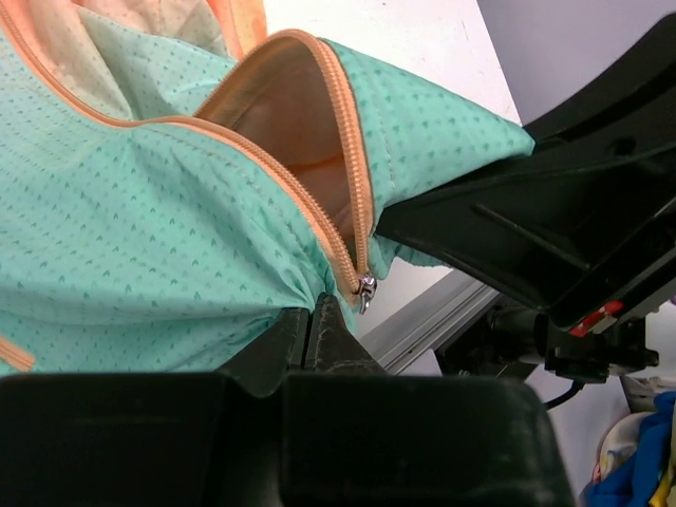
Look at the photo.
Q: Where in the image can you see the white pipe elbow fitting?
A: No white pipe elbow fitting in this image
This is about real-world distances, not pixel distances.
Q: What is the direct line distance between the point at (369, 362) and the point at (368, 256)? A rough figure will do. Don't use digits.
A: Seven centimetres
